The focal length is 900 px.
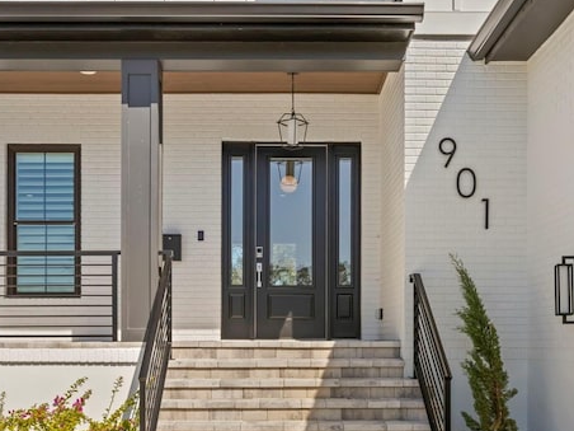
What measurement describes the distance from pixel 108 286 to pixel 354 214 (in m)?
2.61

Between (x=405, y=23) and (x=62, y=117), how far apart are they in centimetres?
397

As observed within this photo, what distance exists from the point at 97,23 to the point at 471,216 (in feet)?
11.4

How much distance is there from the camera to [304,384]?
737 centimetres

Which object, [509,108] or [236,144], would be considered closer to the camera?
[509,108]

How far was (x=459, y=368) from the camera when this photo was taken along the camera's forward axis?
7.53 meters

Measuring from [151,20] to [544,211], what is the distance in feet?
11.5

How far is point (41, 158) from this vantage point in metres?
9.48

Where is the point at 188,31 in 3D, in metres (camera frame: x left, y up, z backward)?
(0.80, 1.49, -7.31)

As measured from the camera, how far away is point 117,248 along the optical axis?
9426 millimetres

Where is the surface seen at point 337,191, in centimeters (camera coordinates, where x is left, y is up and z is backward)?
(-52, 25, -936)

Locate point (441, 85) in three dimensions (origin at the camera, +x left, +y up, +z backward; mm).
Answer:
(-1308, 1098, -7634)

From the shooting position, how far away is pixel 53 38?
294 inches

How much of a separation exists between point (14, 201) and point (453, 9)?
490 centimetres

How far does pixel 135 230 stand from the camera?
7453 millimetres

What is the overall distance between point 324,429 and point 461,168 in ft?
8.03

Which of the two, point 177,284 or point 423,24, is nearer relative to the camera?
point 423,24

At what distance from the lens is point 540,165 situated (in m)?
7.32

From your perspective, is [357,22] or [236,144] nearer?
[357,22]

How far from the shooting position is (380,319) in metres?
9.19

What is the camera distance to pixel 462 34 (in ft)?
25.1
